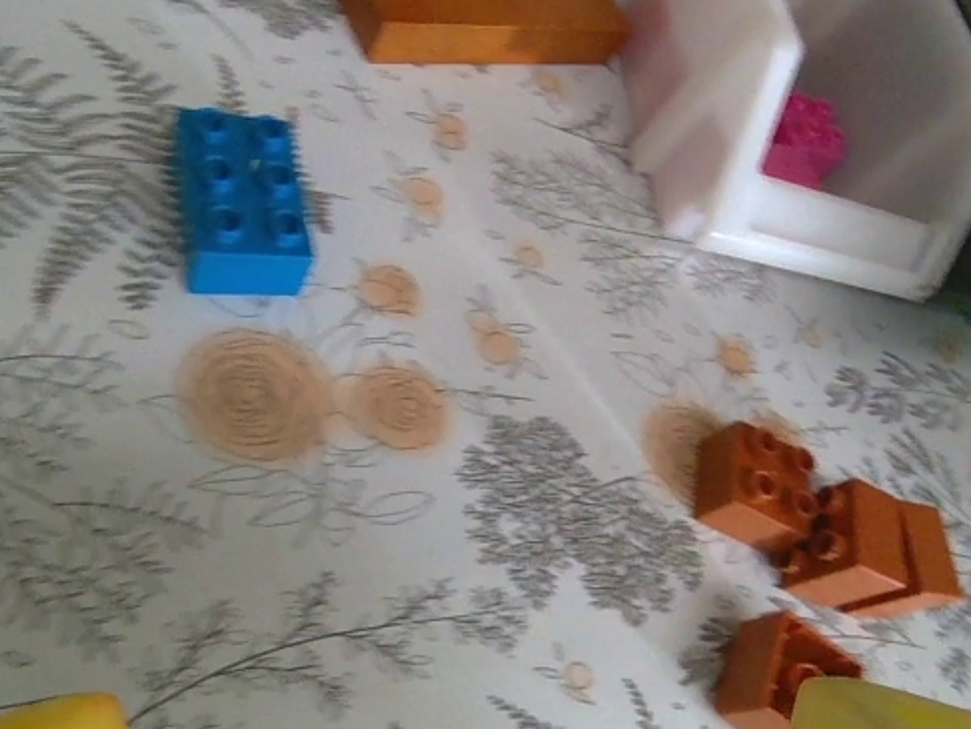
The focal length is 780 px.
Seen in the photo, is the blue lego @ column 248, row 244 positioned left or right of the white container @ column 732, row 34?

left

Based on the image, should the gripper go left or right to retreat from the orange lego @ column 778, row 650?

left

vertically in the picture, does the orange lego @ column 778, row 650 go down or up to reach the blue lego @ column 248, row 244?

up

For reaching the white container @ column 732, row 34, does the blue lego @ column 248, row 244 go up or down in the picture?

up

